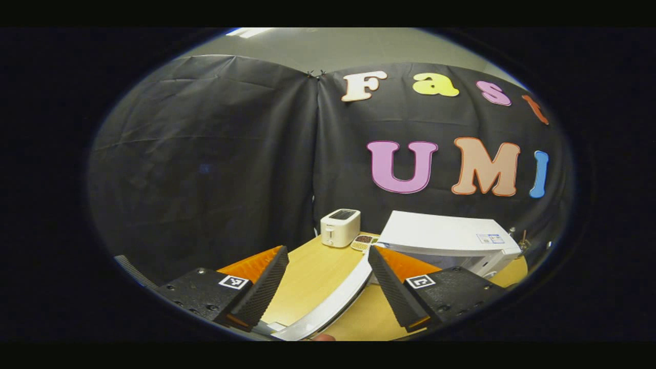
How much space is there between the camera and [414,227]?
368mm

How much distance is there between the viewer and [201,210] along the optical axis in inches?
18.98

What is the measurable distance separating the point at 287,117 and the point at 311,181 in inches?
16.83

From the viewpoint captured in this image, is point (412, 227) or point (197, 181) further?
point (197, 181)

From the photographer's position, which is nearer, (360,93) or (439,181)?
(439,181)

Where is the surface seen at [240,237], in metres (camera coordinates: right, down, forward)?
(-0.388, 0.256, 0.616)

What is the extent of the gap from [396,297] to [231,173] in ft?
2.216

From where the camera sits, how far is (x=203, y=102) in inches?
16.10

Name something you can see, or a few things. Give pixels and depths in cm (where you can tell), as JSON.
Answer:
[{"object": "microwave", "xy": [446, 241], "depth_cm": 27.3}, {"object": "small dish", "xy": [363, 241], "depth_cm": 71.6}, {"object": "white toaster", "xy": [340, 227], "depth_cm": 62.6}, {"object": "door", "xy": [333, 305]}]

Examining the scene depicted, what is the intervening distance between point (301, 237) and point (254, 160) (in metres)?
0.559

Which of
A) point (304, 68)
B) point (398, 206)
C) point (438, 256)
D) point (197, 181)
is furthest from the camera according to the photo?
point (304, 68)

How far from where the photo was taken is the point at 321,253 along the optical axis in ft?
2.037

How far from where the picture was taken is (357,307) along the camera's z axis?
315 mm

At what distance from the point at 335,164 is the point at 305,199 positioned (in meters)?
0.276

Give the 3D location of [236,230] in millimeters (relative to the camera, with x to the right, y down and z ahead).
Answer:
(-397, 217, 602)

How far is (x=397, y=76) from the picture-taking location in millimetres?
578

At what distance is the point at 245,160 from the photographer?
2.013 feet

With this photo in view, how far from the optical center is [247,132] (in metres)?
0.600
